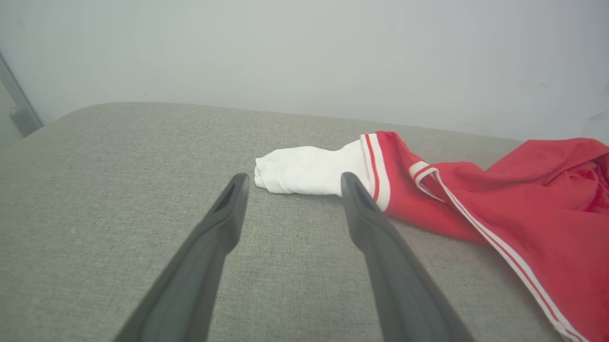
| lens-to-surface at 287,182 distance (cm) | 22.2 |
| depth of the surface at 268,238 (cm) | 18.8 |
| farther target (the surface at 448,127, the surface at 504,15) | surface at 448,127 |
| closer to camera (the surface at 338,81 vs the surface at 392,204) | surface at 392,204 |
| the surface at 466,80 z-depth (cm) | 49.2 |
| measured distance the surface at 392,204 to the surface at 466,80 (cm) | 45.8 |
